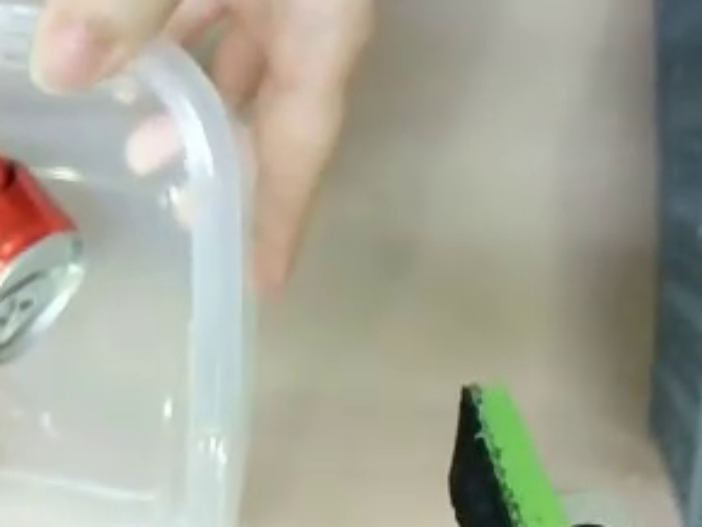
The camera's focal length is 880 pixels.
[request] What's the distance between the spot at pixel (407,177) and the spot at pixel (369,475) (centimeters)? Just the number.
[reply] 13.8
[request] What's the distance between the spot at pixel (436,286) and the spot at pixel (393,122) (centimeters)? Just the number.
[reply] 7.5
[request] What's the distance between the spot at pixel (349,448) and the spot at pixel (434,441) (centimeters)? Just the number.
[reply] 3.9
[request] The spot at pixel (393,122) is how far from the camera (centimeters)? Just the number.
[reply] 38.6
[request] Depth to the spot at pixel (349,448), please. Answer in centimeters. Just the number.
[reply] 40.5
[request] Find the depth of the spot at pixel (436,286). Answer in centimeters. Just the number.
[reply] 39.2
